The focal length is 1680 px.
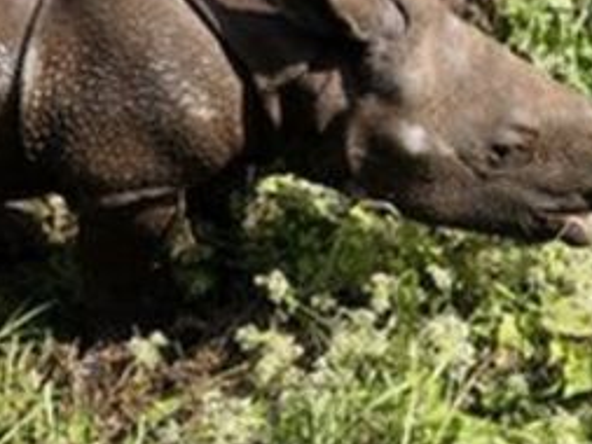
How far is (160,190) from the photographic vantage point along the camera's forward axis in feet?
12.3

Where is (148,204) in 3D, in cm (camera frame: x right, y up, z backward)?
(-33, 4, -376)

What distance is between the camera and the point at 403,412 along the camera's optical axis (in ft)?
11.6

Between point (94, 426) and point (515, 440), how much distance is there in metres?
1.05

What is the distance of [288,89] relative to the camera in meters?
3.61

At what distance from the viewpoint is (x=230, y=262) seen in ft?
14.0

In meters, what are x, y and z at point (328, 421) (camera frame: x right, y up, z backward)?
(0.07, -0.42, -3.51)

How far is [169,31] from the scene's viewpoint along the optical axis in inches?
141

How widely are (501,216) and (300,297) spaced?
612 mm

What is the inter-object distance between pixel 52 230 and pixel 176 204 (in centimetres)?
91

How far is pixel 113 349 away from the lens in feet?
13.7

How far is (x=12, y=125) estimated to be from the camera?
12.1ft

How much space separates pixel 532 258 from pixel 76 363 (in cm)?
114

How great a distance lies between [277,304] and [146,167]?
62 cm

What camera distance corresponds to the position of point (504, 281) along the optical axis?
398 centimetres

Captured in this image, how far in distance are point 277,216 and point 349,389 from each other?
87 cm

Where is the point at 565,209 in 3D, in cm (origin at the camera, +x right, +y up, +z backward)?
(60, 3, -375)

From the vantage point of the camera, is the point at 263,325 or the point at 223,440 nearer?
the point at 223,440

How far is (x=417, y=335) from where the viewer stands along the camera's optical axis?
3.76 m
